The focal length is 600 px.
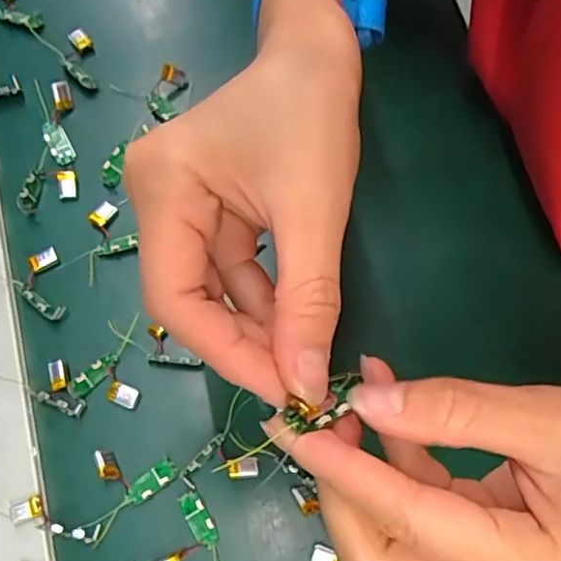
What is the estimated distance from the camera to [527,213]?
33.7 cm

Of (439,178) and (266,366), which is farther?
(439,178)

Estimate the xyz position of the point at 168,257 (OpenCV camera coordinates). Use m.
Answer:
(-0.031, -0.006, 0.169)

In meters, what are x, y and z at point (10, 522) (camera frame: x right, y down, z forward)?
(-0.132, 0.119, 0.293)

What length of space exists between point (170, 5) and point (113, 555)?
32.3 centimetres

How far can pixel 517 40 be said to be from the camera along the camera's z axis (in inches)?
11.87

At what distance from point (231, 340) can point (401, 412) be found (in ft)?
0.173

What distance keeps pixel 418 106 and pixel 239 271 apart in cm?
20.0

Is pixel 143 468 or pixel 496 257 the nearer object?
pixel 143 468

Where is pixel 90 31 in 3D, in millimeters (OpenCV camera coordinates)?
(-116, -152, 380)

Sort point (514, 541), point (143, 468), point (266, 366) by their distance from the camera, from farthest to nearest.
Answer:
1. point (143, 468)
2. point (266, 366)
3. point (514, 541)

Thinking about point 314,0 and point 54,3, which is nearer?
point 314,0

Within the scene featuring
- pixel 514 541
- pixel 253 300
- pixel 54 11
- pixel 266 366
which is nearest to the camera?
pixel 514 541

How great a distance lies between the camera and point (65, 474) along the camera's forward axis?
300 millimetres

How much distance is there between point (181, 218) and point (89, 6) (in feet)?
0.932

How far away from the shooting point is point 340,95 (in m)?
0.191

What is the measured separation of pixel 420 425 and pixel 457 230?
196mm

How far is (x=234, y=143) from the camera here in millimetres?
176

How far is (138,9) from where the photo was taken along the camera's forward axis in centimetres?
39.0

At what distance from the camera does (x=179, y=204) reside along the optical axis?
170 millimetres

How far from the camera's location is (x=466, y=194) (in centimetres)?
34.1

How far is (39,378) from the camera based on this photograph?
0.322m

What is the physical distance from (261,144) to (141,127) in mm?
195
